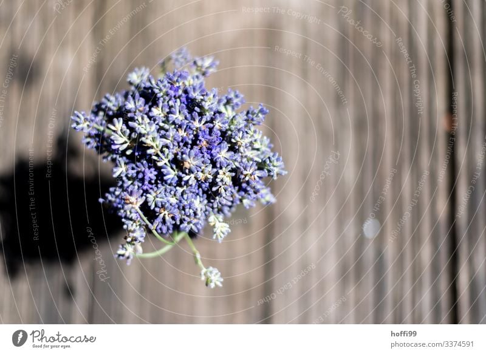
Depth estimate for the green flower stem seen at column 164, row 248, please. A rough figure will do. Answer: Close to 28 centimeters.
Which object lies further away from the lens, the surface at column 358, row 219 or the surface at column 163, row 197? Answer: The farther one is the surface at column 358, row 219.
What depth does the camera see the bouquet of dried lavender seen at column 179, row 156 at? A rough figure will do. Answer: Approximately 22 centimeters.
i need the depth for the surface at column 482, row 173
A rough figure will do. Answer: It's about 34 centimeters away.
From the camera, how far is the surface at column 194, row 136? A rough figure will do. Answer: It's roughly 23 centimeters from the lens.
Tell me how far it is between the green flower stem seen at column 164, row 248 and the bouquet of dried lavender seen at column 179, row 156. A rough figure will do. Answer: It's about 7 centimeters.
